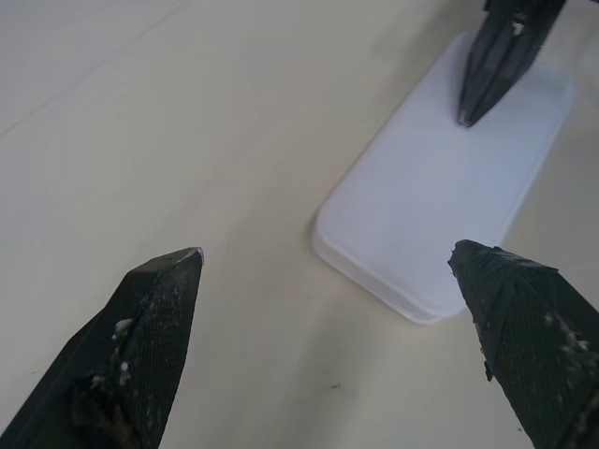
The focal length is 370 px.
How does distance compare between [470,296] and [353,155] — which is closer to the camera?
[470,296]

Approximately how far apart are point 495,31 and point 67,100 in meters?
0.270

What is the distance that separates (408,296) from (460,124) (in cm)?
12.1

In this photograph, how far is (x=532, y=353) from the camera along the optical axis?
0.226 feet

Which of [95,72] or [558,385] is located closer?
[558,385]

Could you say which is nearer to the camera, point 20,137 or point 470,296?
point 470,296

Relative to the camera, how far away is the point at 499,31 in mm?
207

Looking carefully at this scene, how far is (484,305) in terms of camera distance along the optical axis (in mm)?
85

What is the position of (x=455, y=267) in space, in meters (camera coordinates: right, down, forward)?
(0.043, 0.011, 0.102)

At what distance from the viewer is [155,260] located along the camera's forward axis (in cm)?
8.6

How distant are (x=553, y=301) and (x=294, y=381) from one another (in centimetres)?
13.6

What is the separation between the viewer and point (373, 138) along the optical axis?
23.5 centimetres

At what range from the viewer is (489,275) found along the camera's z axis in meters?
0.084

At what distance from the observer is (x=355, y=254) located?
8.02 inches

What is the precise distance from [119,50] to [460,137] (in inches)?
9.64

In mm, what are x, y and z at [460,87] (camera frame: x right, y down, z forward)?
(112, -97, 252)

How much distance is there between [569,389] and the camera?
60 millimetres
